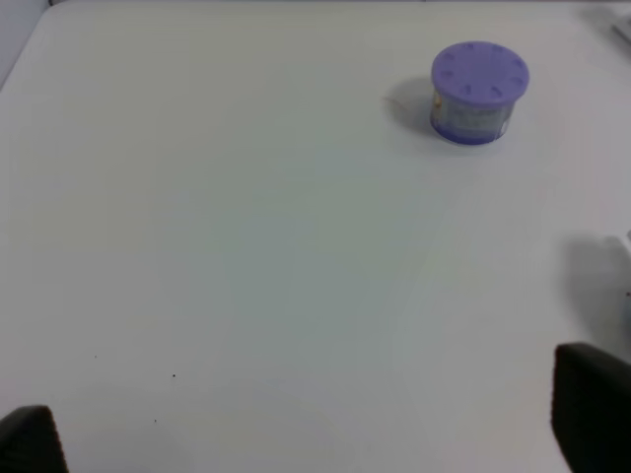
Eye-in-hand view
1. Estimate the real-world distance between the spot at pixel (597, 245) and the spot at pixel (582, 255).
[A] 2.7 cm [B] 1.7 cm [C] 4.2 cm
[B]
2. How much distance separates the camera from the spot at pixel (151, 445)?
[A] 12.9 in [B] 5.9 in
[A]
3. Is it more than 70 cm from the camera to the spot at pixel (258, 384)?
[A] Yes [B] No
[B]
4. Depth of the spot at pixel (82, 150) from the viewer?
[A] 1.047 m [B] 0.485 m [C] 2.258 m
[B]
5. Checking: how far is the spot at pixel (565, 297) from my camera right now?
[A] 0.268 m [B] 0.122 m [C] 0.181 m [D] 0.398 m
[D]
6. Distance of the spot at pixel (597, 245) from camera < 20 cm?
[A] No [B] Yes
[A]
